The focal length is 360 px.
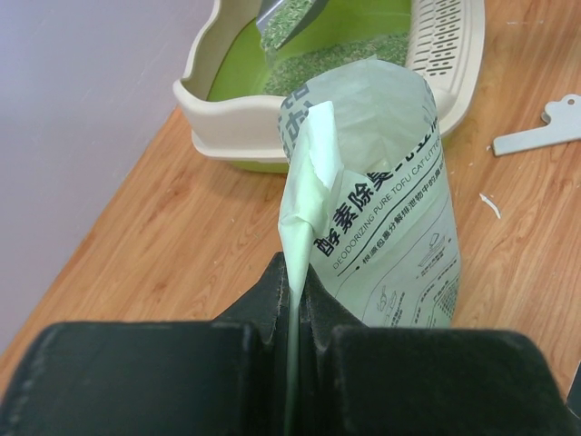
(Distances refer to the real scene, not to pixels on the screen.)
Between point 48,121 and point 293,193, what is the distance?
58.5cm

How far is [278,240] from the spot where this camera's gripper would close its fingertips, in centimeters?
31.3

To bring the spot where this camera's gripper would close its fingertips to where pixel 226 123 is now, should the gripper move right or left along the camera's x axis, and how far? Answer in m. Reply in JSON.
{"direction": "left", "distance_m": 0.079}

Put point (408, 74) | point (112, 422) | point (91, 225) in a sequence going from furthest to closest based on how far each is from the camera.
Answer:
point (91, 225) → point (408, 74) → point (112, 422)

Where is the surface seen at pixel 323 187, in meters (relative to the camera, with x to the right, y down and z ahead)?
(0.010, -0.012, 0.129)

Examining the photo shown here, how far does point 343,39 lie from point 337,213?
49.3cm

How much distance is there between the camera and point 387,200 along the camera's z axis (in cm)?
17.2

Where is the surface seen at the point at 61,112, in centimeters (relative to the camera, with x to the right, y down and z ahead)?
(-37.2, -17.3, 55.5)

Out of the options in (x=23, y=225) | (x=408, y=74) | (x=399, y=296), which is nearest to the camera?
(x=408, y=74)

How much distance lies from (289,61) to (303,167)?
528 mm

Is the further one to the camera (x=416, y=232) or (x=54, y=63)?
(x=54, y=63)

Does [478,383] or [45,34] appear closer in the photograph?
[478,383]

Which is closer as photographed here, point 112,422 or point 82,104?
point 112,422

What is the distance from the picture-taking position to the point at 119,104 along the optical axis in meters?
0.620

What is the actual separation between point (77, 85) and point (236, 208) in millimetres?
332

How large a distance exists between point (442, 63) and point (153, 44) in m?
0.512

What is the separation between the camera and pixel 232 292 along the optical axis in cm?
45.9

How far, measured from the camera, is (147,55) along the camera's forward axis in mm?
627

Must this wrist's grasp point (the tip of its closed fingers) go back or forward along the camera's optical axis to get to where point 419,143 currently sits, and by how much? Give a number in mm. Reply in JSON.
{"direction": "forward", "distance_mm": 26}

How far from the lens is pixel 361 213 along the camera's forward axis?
0.534ft

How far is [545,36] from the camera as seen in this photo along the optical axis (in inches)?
16.57

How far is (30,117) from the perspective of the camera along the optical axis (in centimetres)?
52.7

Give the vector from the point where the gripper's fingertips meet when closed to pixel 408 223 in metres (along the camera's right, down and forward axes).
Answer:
(0.061, -0.017, 0.041)

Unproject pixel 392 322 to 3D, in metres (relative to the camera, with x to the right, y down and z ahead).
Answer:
(0.059, 0.062, 0.216)

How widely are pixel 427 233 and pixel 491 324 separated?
0.579ft

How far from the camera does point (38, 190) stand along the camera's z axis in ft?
1.864

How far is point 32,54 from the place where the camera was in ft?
1.654
